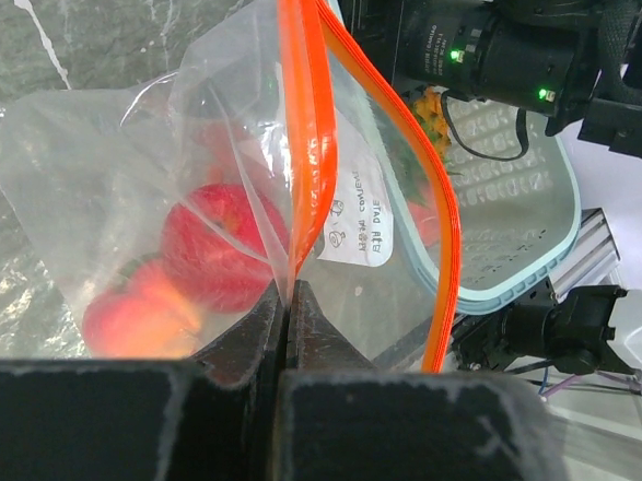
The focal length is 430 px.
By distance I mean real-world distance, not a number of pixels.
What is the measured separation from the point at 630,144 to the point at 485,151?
19.3 cm

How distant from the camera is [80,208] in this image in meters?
0.306

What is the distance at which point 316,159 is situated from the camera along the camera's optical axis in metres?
0.107

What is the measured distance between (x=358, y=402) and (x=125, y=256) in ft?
1.017

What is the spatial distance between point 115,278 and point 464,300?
25.2 cm

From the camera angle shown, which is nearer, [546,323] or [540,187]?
[540,187]

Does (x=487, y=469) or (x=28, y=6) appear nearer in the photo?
(x=487, y=469)

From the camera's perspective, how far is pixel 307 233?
113 millimetres

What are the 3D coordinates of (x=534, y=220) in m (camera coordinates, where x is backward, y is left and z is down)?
(-0.379, -0.188, -0.018)

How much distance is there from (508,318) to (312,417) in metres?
0.564

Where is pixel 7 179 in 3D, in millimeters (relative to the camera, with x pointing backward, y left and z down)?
(-305, 231, -45)

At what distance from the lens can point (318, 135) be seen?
0.106m

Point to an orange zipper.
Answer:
[314, 113]

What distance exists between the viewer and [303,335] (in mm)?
91

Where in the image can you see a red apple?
[224,249]

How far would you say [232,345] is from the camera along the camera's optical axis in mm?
84

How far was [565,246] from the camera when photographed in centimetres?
35.0

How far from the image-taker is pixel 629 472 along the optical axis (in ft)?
3.083

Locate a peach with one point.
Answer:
(137, 319)

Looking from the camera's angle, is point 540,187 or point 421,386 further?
point 540,187
